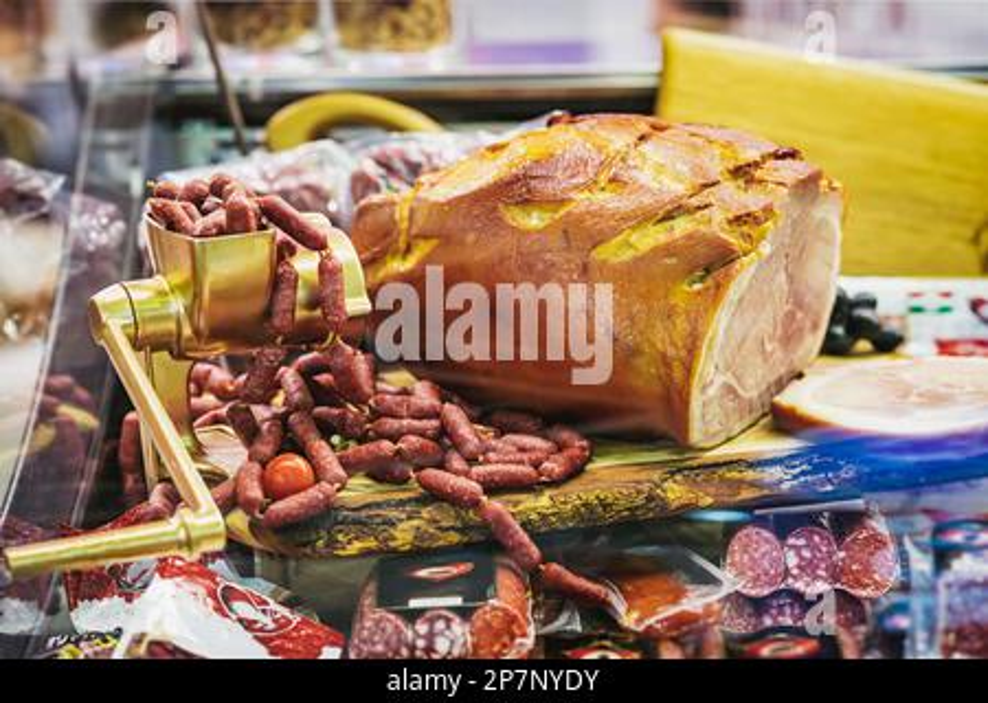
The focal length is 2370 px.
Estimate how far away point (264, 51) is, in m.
2.127
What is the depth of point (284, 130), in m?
2.026
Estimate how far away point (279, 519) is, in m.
1.546
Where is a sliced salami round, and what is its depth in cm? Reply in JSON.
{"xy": [868, 561], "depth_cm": 156.3}
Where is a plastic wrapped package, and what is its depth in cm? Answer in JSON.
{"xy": [192, 609], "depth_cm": 151.1}
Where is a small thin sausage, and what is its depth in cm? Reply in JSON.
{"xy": [332, 293], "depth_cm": 155.2}
